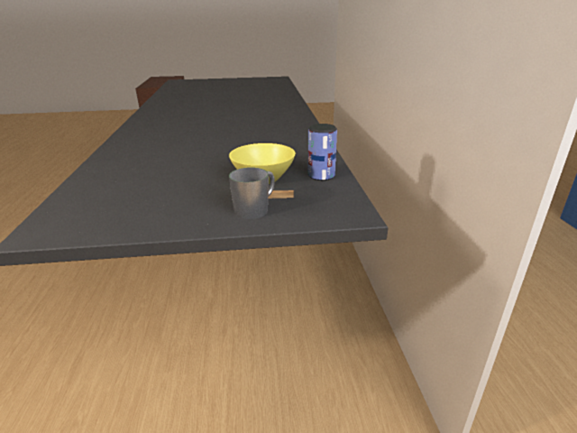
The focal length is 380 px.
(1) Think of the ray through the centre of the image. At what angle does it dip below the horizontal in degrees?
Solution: approx. 29°
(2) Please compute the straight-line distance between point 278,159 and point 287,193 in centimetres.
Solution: approx. 15.5 cm
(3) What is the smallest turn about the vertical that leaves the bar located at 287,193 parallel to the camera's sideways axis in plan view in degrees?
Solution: approx. 2°
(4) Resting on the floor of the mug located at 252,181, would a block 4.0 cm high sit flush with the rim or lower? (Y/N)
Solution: Y
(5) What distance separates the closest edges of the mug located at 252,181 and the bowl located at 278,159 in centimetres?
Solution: approx. 4.0 cm
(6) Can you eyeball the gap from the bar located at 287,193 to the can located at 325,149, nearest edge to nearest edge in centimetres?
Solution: approx. 9.8 cm
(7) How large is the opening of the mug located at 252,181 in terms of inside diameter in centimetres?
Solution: approx. 7.2 cm
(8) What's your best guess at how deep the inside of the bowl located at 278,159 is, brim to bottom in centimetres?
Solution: approx. 5.7 cm
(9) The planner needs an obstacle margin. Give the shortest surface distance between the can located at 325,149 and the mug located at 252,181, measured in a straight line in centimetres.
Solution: approx. 13.6 cm
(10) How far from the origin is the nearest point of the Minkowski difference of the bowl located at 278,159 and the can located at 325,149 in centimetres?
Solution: approx. 3.2 cm
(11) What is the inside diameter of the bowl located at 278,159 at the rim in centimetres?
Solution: approx. 14.7 cm
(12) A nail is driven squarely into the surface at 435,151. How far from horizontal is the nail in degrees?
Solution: approx. 0°
